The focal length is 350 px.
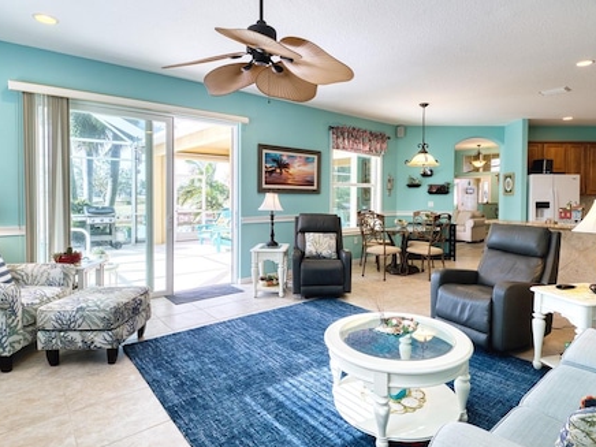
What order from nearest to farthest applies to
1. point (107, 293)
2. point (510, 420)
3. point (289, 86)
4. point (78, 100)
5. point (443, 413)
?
point (510, 420) < point (443, 413) < point (289, 86) < point (107, 293) < point (78, 100)

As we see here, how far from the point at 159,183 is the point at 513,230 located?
15.4 ft

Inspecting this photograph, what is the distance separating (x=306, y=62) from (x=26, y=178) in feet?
10.1

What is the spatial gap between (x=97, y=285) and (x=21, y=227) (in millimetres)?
867

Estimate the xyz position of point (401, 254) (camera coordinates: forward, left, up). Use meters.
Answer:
(5.53, -1.66, -0.48)

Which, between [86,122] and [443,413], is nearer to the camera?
[443,413]

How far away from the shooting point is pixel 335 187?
6.33m

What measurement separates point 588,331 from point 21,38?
4.98 metres

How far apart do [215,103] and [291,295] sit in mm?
2645

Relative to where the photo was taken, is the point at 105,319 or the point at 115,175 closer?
the point at 105,319

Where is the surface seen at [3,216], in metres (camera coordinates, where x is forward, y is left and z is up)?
(3.53, 2.72, 0.08)

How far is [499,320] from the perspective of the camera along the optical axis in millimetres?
2542

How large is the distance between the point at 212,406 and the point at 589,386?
1.92 metres

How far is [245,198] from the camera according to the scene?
5003 millimetres

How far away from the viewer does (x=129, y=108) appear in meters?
4.08

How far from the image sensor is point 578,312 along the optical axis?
2226 millimetres

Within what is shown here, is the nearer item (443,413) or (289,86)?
(443,413)

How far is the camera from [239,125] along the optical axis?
16.0 feet

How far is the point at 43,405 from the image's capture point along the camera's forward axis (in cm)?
226

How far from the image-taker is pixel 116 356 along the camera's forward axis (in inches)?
111

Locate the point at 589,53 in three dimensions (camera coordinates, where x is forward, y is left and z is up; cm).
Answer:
(310, -281, 163)

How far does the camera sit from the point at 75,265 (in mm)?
3333

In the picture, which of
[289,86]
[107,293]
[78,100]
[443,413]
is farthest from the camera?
[78,100]
